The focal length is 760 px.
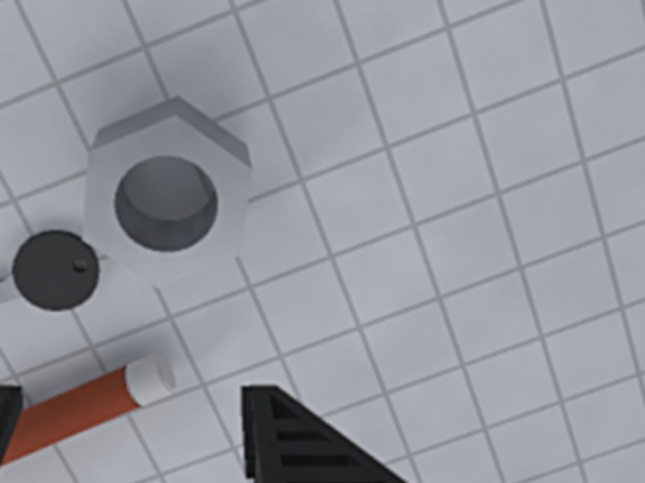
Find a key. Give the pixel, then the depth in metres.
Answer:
(34,277), 0.200 metres

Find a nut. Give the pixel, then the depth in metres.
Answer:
(154, 236), 0.191 metres

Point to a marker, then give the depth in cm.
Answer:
[90,406], 20.9 cm

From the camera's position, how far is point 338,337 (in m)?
0.225

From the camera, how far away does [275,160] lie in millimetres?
200

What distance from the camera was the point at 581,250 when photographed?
8.84 inches

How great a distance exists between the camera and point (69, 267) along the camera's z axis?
0.200 m

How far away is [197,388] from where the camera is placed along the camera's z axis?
0.225 m
